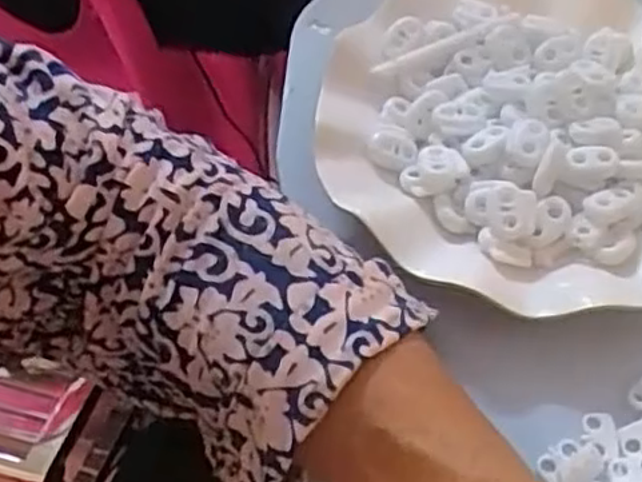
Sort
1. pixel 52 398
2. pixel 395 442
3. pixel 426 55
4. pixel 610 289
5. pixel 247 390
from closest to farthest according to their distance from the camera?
pixel 395 442 → pixel 247 390 → pixel 610 289 → pixel 426 55 → pixel 52 398

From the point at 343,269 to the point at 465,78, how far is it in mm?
134

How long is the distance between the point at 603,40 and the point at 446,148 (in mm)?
98

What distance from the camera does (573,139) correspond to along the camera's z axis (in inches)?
12.89

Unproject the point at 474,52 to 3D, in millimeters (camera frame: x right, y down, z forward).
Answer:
(69, -84, 363)

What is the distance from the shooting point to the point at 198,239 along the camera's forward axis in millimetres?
277

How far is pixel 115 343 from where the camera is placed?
303 mm

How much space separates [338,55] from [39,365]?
0.659 m

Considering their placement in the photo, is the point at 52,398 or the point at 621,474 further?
the point at 52,398

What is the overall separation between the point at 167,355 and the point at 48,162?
2.75 inches

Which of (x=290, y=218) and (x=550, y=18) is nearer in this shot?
(x=290, y=218)

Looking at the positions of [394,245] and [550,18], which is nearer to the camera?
[394,245]

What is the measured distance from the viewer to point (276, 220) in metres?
0.277

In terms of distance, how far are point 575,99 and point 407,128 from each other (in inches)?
2.82

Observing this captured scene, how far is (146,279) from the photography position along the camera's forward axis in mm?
277

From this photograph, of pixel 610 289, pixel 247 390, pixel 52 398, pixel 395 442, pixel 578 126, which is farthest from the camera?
pixel 52 398

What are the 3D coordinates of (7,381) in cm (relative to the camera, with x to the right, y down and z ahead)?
(-31.8, 14.6, 90.5)

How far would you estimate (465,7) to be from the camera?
1.239 feet

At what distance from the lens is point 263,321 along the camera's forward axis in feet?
0.844

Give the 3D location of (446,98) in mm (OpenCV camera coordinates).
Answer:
(54, -61, 349)

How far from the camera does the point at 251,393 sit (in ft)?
0.841

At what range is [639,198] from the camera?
0.316 m

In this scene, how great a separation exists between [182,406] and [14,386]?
0.659 m
